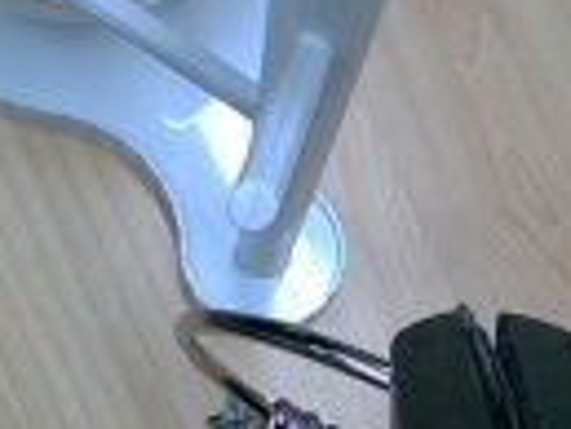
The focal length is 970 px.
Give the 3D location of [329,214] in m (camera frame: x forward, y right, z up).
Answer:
(0.350, 0.017, -0.001)

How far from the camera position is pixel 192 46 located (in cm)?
21.4

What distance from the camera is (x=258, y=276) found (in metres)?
0.340

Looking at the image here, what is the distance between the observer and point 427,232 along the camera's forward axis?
0.367m

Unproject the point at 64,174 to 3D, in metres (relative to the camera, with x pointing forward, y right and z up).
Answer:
(0.362, -0.078, 0.013)

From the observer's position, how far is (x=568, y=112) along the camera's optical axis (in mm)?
388

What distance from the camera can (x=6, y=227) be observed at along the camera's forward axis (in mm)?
354

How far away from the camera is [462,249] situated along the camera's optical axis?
36.6cm

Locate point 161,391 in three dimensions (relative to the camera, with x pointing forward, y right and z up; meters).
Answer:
(0.340, -0.043, -0.063)

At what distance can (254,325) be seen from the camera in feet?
1.136

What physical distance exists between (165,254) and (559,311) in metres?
0.150

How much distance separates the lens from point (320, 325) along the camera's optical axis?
0.353m

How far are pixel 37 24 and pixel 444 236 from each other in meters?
0.166

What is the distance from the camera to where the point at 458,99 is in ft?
1.262
